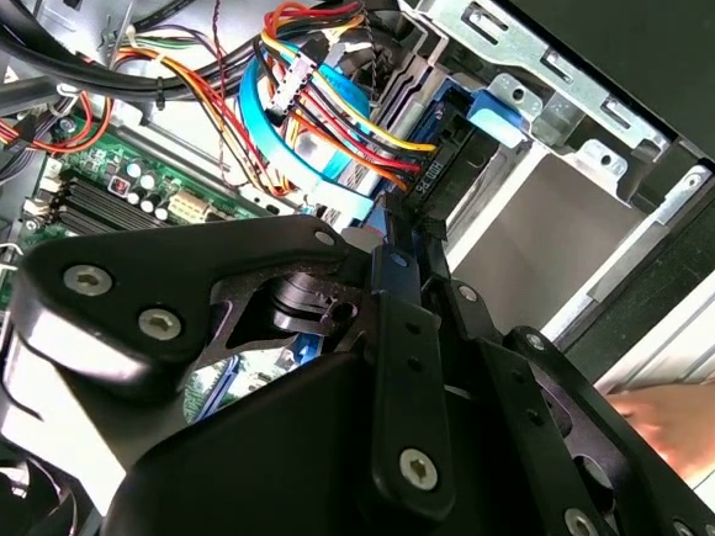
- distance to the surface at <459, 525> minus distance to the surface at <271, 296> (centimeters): -4.2
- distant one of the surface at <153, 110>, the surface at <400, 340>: surface at <153, 110>
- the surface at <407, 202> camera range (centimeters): 16.5
